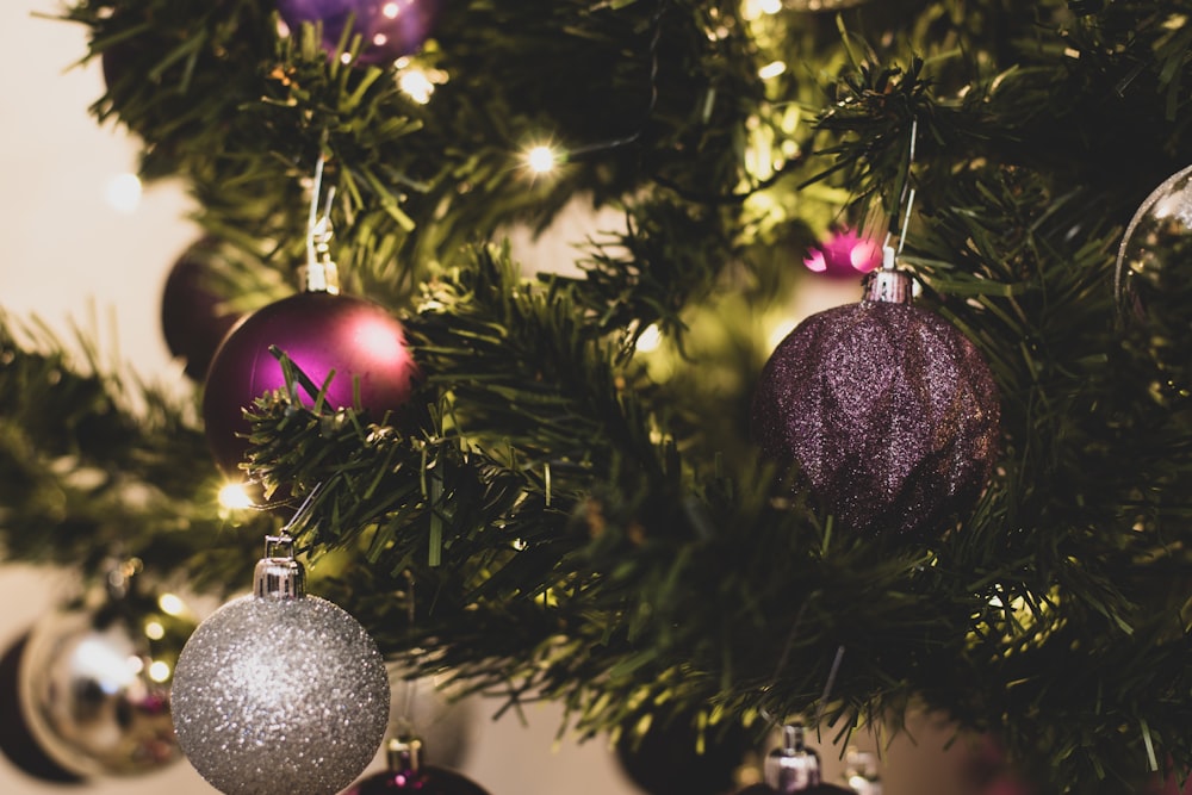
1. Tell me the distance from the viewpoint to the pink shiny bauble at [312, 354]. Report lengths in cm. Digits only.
41.4
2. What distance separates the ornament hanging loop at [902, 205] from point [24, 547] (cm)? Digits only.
38.0
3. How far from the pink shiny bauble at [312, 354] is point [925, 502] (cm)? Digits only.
16.4
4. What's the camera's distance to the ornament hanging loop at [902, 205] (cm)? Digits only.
41.7
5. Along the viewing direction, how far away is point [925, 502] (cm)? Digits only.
38.1
